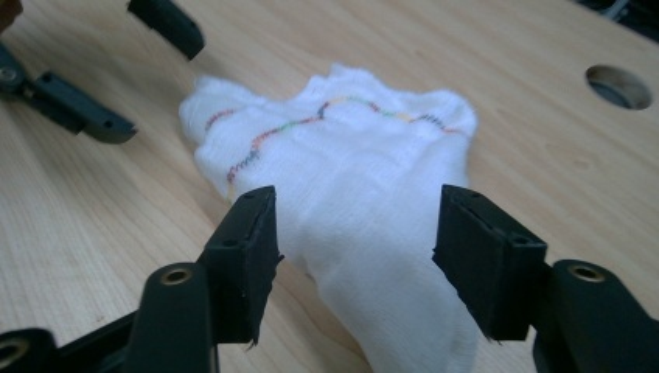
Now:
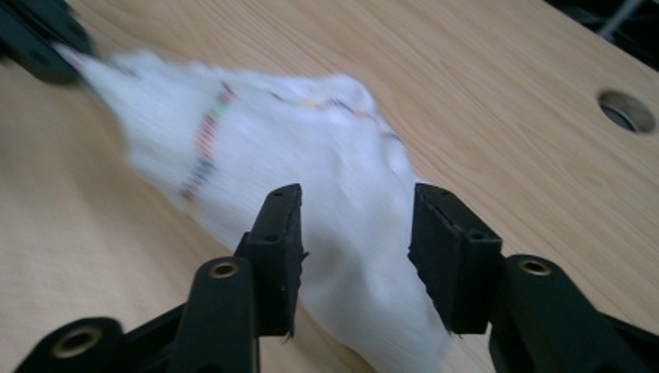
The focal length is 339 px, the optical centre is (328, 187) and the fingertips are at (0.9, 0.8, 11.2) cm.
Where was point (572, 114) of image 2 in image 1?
[558, 94]
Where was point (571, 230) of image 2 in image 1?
[553, 216]
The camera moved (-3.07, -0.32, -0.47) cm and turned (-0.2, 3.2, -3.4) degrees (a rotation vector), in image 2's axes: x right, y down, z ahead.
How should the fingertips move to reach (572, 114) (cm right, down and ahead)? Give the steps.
Match in image 1: (558, 94)
Lens distortion: small
Without the rotation = (558, 94) rotated by (0.2, -3.2, 3.4) degrees = (536, 109)
Parallax in x = 536 − 572 = -36 px
Pixels from centre = 536 − 328 = 208 px
Depth = (focal length × move right − pixels from centre × move ahead) ÷ parallax = (339 × (-3.07) − 208 × (-0.47)) ÷ (-36) = (-1040.73 − (-97.76)) ÷ (-36) = -942.97 ÷ (-36) = 26.2 cm
Right of the camera ≈ 19.2 cm
Down from the camera ≈ -5.7 cm
From the fingertips = (right, down, depth) − fingertips = (19.2, -5.7, 26.2) − (0.9, 0.8, 11.2) = (18.3, -6.5, 15.0) cm
Between the fingers? no
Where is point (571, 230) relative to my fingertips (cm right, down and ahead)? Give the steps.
Match in image 1: (553, 216)
Lens distortion: small
Without the rotation = (553, 216) rotated by (0.2, -3.2, 3.4) degrees = (525, 226)
Parallax in x = 525 − 571 = -46 px
Pixels from centre = 525 − 328 = 197 px
Depth = (focal length × move right − pixels from centre × move ahead) ÷ parallax = (339 × (-3.07) − 197 × (-0.47)) ÷ (-46) = (-1040.73 − (-92.59)) ÷ (-46) = -948.14 ÷ (-46) = 20.6 cm
Right of the camera ≈ 15.0 cm
Down from the camera ≈ 2.7 cm
From the fingertips = (right, down, depth) − fingertips = (15.0, 2.7, 20.6) − (0.9, 0.8, 11.2) = (14.1, 1.9, 9.4) cm
Between the fingers? no
